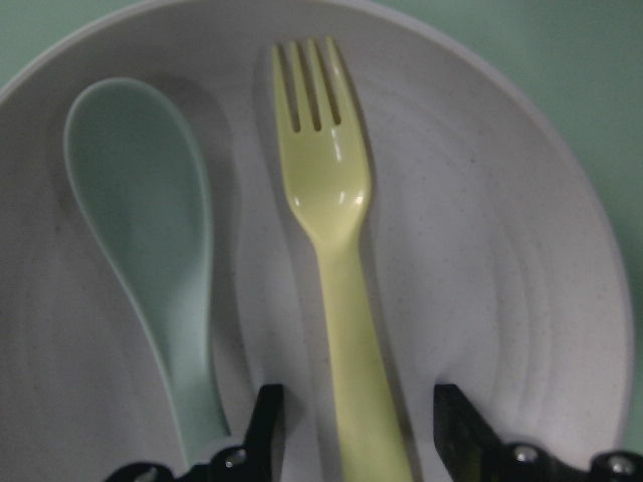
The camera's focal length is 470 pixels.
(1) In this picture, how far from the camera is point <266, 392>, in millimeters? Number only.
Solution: 148
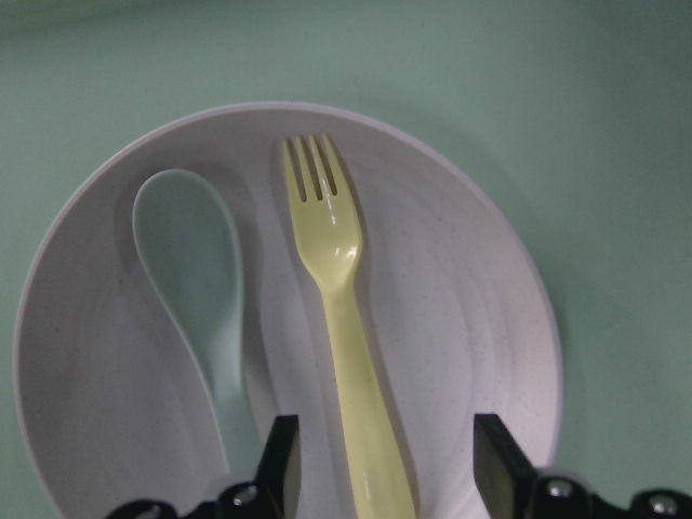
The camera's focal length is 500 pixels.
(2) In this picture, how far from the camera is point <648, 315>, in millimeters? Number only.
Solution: 191
